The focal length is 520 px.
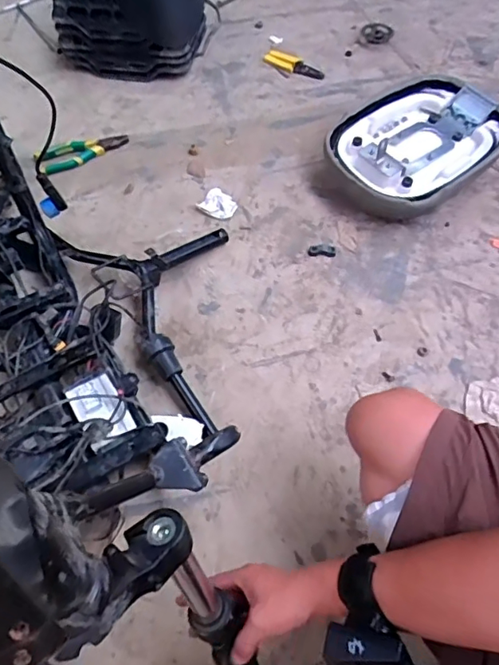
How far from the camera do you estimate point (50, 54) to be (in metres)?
1.302

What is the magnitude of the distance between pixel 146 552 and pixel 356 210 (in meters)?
0.810

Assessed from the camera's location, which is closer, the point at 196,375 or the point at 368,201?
the point at 196,375

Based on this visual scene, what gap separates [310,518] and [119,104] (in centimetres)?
100.9

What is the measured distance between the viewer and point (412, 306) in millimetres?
945

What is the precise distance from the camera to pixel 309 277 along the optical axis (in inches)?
38.21

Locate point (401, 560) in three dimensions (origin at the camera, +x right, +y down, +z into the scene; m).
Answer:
(0.131, 0.197, 0.450)

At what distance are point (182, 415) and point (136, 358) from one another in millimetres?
144

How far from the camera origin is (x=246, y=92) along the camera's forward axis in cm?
126.8

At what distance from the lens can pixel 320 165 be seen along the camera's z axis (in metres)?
1.120

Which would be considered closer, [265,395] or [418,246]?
[265,395]

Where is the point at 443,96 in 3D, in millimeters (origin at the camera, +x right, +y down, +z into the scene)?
(427, -519, 1146)

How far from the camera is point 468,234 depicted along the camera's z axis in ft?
3.418

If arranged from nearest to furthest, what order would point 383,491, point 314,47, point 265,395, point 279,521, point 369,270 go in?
point 383,491
point 279,521
point 265,395
point 369,270
point 314,47

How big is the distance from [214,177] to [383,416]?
71.6 centimetres

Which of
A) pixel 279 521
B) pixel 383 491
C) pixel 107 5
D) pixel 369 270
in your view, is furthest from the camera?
pixel 107 5

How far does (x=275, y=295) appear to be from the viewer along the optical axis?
949mm

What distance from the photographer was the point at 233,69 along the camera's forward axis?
51.60 inches

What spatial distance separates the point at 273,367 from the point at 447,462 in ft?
1.346

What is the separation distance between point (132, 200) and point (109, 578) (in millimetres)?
852

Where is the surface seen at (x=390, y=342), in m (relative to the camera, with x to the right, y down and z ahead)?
(0.243, 0.017, 0.895)

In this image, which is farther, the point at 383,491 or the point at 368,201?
the point at 368,201

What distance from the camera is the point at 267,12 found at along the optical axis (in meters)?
1.484
